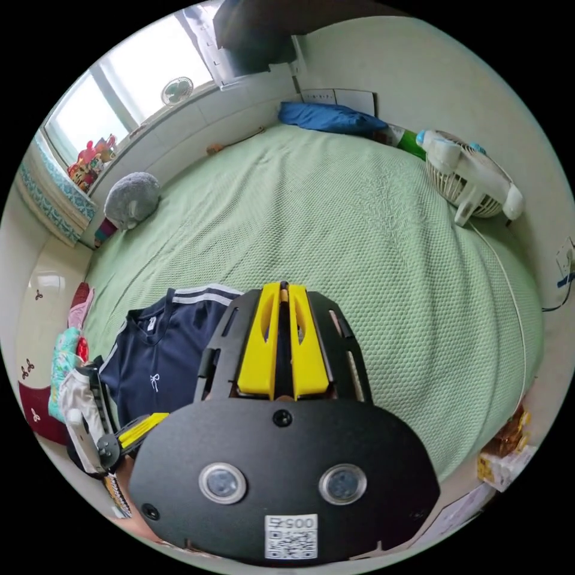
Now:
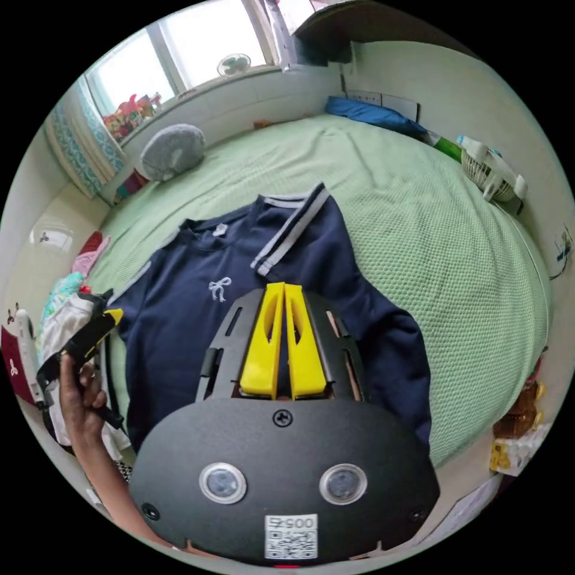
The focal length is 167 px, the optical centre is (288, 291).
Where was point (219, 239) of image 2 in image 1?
[150, 336]
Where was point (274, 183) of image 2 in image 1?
[187, 265]
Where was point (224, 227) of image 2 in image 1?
[154, 322]
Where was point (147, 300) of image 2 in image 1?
[122, 375]
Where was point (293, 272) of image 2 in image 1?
[186, 384]
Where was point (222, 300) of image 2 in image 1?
[157, 391]
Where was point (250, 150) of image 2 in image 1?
[191, 195]
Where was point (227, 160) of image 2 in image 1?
[173, 210]
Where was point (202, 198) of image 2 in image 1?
[146, 271]
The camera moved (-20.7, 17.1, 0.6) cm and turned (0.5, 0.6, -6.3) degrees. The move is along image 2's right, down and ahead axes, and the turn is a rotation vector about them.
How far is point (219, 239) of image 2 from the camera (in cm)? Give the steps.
Same point in image 1: (150, 336)
Lens distortion: too large to triangulate
Depth by eye ≈ 29.5 cm
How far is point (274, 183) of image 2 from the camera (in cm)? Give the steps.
Same point in image 1: (187, 265)
Lens distortion: too large to triangulate
Depth by eye ≈ 35.0 cm
